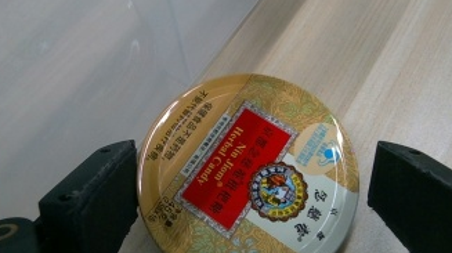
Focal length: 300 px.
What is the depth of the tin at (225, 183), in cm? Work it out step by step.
Physical size ≈ 6.8 cm
Edge pixels: (138, 183), (358, 183)
Size in pixels = 358 - 138 = 220 px
Distance from the camera = focal length × physical size / size in pixels = 300 × 6.8 / 220 = 9.3 cm
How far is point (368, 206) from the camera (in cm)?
11.4
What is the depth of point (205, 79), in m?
0.135
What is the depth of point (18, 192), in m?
0.119
